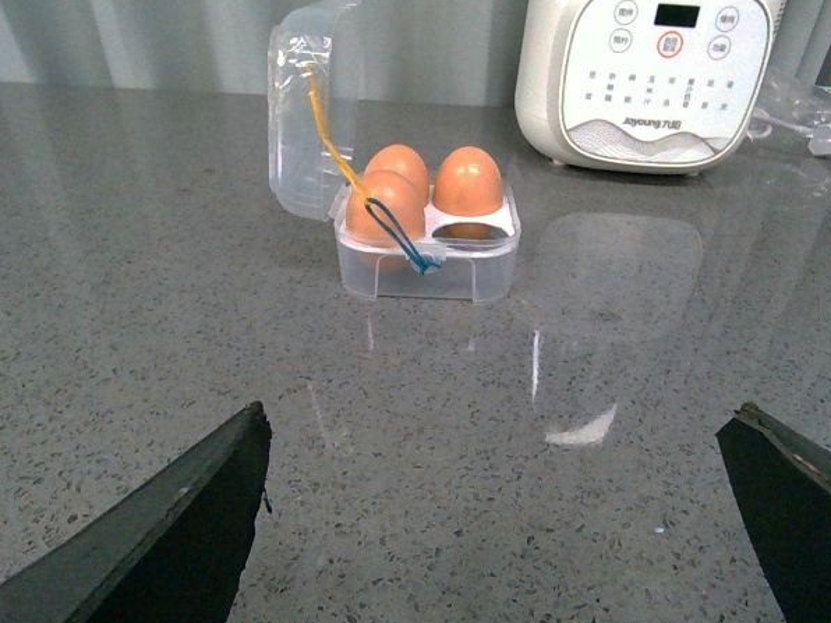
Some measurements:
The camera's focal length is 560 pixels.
For alignment with the egg at [400, 159], what lateral step should the arm take?
3.4 centimeters left.
What forward advance puts the fingertips level with the egg at [400, 159]?
24.1 centimeters.
